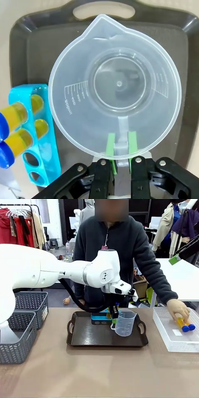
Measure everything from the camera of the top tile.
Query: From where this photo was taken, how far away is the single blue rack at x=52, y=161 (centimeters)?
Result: 23.3 cm
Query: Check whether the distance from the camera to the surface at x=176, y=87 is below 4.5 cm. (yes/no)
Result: No
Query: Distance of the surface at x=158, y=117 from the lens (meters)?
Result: 0.120 m
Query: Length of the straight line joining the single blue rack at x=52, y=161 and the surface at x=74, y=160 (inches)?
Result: 1.7 in
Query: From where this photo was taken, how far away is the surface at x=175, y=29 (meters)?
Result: 0.184 m
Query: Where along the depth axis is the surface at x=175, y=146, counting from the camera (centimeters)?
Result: 22.9 cm
